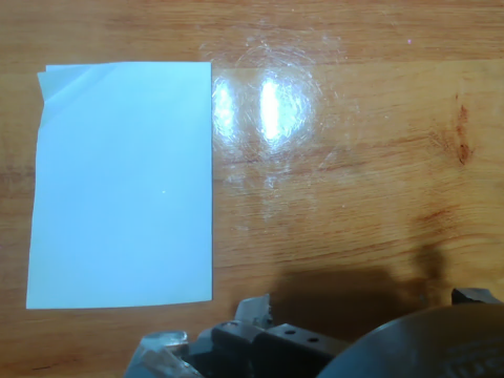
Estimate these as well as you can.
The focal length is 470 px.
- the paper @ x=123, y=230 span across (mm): 156
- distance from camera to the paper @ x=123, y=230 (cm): 42.2
